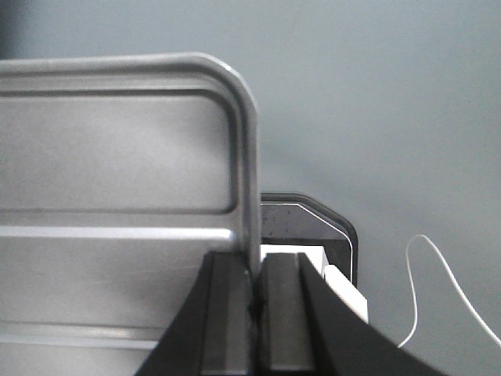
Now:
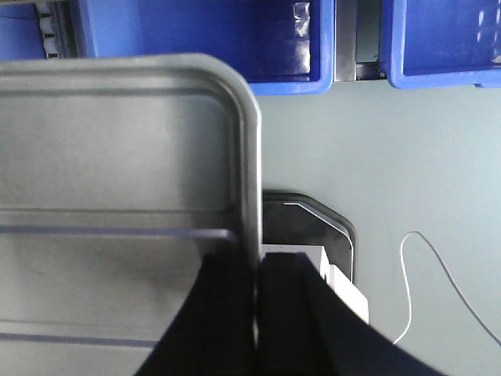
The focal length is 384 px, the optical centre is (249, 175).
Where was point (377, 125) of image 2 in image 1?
[380, 126]
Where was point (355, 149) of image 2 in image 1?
[358, 150]
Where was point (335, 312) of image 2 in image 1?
on the gripper
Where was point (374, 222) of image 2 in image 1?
[377, 225]
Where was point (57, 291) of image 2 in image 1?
[30, 321]
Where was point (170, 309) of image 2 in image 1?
hidden
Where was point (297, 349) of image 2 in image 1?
on the gripper
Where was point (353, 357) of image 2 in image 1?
on the gripper
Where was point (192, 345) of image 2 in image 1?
on the gripper
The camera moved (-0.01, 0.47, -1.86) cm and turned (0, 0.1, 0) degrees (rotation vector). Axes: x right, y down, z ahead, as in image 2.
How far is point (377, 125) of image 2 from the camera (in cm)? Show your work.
Match in image 1: (380, 126)
Lens distortion: small
Corrected for the turn = (380, 126) rotated by (0, -0.1, 0) degrees = (379, 126)
Parallax in x = 379 - 377 = 2 px, too small to triangulate
Depth by eye ≈ 93.8 cm
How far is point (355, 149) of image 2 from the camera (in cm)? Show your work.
Match in image 1: (358, 150)
Lens distortion: small
Corrected for the turn = (358, 150) rotated by (0, -0.1, 0) degrees = (357, 150)
Parallax in x = 357 - 355 = 2 px, too small to triangulate
Depth by eye ≈ 95.1 cm
